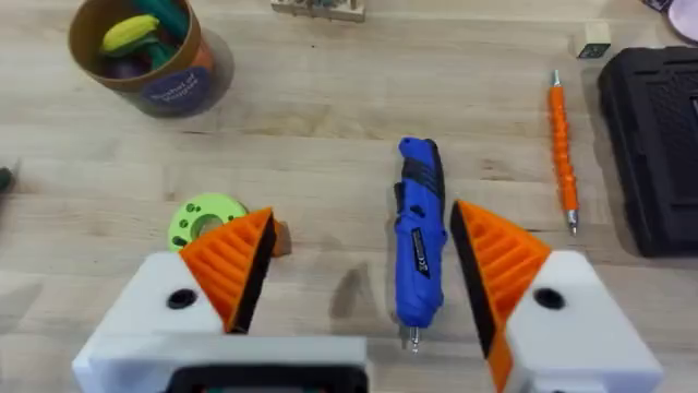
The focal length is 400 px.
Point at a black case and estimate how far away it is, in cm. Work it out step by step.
Position in the image: (654, 149)
Edges: (647, 48), (647, 255)
Apparent span = 255 − 48 = 207 px
Physical span ≈ 23.0 cm
Depth = focal length × physical span / apparent span = 400 × 23.0 / 207 = 44.4 cm
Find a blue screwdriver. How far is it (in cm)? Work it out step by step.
Position in the image: (420, 224)
Edges: (419, 139), (421, 327)
Apparent span = √((421 − 419)² + (327 − 139)²) = 188 px
Physical span ≈ 20.0 cm
Depth = focal length × physical span / apparent span = 400 × 20.0 / 188 = 42.6 cm
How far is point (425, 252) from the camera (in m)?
0.400
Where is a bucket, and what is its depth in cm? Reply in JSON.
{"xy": [147, 55], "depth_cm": 46.1}
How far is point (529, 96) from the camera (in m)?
0.500
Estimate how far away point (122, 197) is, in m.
0.475
